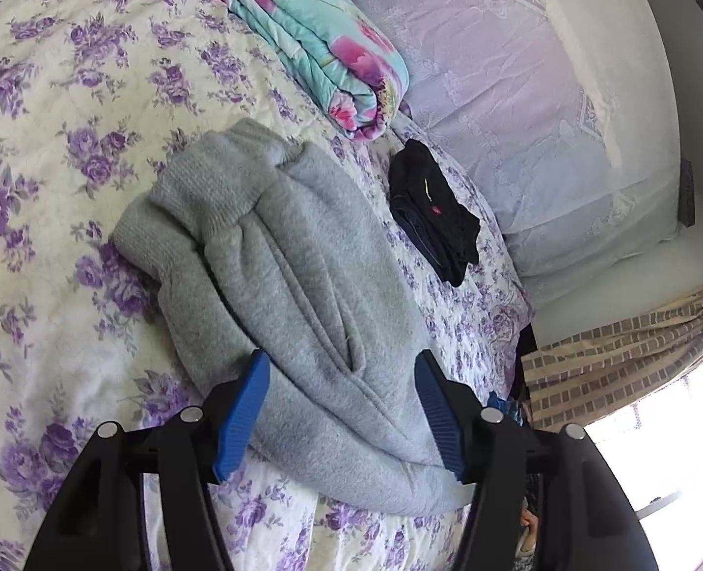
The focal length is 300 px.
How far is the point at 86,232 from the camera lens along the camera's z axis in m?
0.102

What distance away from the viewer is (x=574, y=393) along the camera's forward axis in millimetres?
860

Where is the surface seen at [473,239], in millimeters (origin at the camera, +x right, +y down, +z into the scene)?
(292, -108, 671)

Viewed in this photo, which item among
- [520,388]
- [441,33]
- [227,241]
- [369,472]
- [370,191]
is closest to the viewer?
[227,241]

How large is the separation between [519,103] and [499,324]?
0.748m

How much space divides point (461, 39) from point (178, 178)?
32.36 inches

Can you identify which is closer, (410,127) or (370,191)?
(370,191)

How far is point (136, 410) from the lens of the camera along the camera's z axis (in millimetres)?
99

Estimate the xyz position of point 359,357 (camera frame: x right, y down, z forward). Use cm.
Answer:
(0.4, 3.6, 14.7)

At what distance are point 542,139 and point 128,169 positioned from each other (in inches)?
38.63

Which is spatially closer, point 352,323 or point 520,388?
point 352,323

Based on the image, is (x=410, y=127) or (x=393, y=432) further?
(x=410, y=127)

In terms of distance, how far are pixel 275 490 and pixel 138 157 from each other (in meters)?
0.214

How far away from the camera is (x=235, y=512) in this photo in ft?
0.369

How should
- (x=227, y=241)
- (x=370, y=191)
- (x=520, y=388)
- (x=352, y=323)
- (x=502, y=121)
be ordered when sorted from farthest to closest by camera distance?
(x=520, y=388) > (x=502, y=121) > (x=370, y=191) > (x=352, y=323) > (x=227, y=241)

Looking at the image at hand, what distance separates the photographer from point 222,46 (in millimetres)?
235

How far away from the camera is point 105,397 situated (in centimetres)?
8.9

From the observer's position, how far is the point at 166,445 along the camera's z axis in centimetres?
6.0

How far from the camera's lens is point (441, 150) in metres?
0.777

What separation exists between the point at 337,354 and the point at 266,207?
76 millimetres

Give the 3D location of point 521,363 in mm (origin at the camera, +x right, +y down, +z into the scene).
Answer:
(653, 300, 997)

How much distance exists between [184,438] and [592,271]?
57.35 inches

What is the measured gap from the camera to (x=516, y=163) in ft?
2.509
